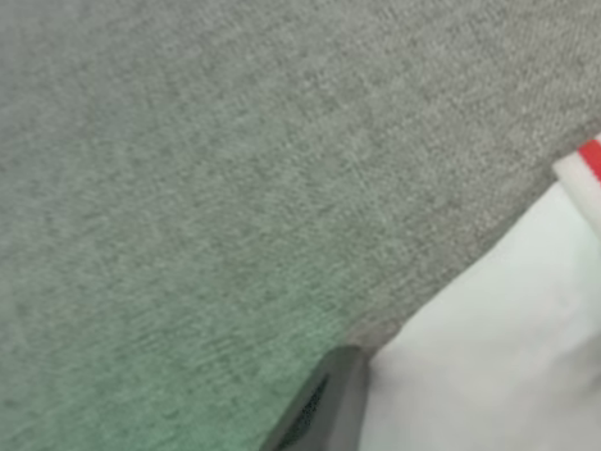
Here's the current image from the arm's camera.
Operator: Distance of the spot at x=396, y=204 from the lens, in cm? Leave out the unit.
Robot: 11.6
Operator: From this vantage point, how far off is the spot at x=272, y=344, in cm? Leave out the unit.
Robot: 11.4
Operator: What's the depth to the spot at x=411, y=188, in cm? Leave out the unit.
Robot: 11.6
